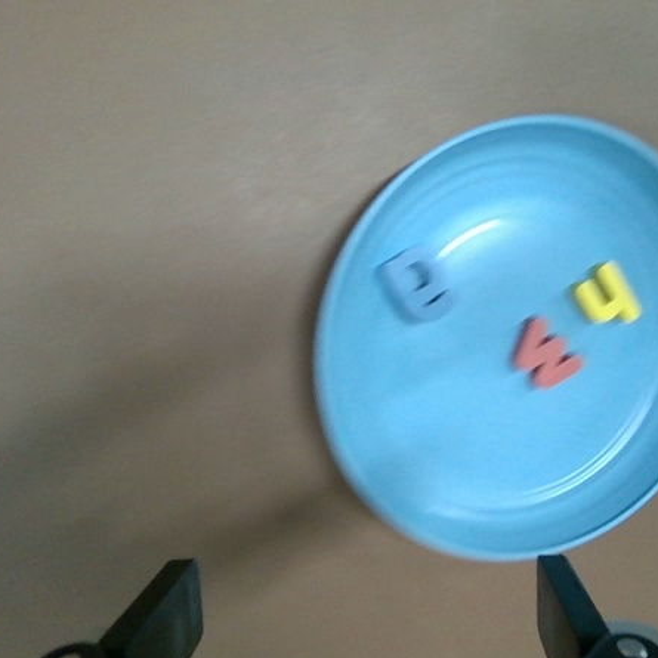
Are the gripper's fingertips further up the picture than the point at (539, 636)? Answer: yes
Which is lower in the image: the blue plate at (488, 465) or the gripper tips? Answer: the gripper tips
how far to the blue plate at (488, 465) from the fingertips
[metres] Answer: 0.120 m
